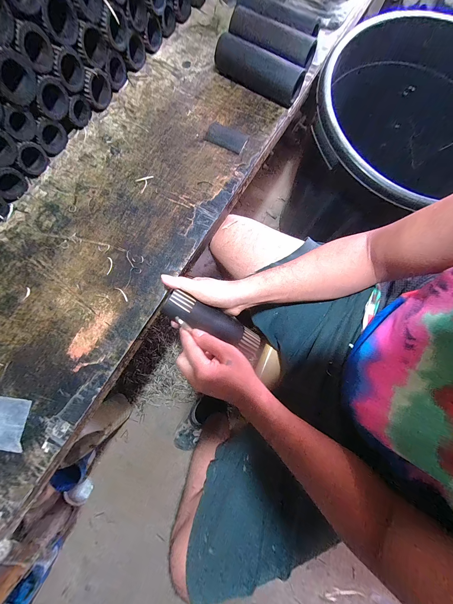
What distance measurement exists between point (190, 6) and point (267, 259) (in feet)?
2.003

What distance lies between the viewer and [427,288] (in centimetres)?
27.5

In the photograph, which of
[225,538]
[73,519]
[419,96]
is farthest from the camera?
[73,519]

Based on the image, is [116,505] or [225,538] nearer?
[225,538]

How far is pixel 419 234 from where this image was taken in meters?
0.267

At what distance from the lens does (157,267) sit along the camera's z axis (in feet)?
1.299

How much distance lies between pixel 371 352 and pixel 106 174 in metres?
0.550

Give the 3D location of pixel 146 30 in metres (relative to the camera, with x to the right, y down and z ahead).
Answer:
(-0.163, -0.550, 0.459)

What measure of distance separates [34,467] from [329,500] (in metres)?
0.413

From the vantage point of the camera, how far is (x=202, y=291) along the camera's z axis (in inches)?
14.21

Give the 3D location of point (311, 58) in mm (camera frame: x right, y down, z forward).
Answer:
(174, -500, 465)

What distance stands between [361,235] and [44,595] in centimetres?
132.3

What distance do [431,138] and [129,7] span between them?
802 millimetres

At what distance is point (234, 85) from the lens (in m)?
0.471

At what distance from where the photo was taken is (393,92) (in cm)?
62.9

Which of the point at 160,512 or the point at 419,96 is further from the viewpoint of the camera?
the point at 160,512

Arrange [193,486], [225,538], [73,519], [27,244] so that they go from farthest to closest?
1. [73,519]
2. [193,486]
3. [27,244]
4. [225,538]

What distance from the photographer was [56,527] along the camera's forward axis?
0.714m

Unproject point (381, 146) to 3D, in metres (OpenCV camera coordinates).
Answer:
(0.508, -0.510, 0.743)

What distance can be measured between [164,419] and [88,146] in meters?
0.839

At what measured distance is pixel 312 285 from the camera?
36.7cm

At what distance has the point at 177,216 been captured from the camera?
1.368ft

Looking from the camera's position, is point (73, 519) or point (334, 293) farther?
point (73, 519)
